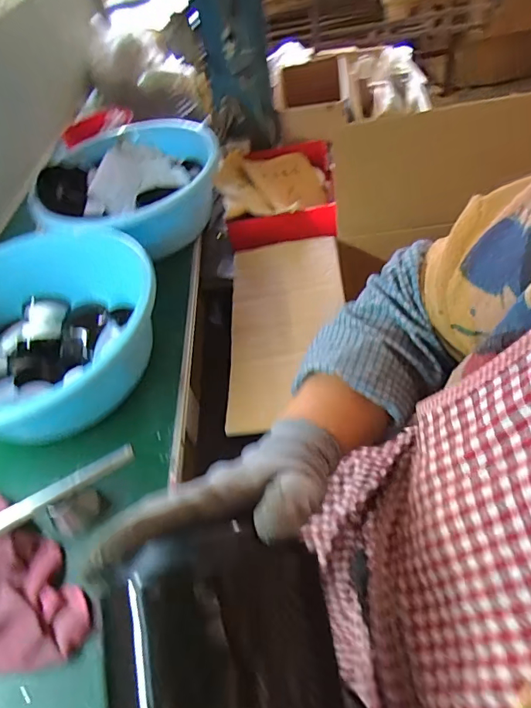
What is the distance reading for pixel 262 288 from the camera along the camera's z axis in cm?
80.3

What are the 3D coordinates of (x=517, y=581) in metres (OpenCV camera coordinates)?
(0.120, 0.109, 0.211)

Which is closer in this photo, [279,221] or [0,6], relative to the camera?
[279,221]

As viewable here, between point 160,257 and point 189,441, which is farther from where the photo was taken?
point 160,257

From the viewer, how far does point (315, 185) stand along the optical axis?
103.0 cm

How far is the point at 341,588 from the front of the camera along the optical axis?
1.437 ft

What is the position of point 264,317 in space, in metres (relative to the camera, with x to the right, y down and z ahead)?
(-0.002, -0.063, 0.773)

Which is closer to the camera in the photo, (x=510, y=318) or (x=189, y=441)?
(x=510, y=318)

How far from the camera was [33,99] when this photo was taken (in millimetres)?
1182

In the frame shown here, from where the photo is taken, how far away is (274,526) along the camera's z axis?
233 mm

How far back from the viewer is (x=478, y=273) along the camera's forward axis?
298mm

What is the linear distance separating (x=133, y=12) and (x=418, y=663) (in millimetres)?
2830

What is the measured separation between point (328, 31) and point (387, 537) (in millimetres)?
2477

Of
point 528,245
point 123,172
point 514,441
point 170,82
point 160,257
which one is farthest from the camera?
point 170,82

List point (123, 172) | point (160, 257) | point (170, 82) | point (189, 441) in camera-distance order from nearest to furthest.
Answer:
point (189, 441) → point (160, 257) → point (123, 172) → point (170, 82)

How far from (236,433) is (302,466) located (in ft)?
1.164

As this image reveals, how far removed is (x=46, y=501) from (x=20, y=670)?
16.8 cm

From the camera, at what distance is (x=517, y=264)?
0.265m

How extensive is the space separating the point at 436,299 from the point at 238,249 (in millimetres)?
594

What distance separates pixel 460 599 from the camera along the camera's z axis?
0.236m

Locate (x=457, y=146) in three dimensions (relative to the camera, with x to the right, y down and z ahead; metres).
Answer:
(0.329, -0.356, 0.757)

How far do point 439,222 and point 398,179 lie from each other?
0.378ft

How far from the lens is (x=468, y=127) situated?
731 millimetres
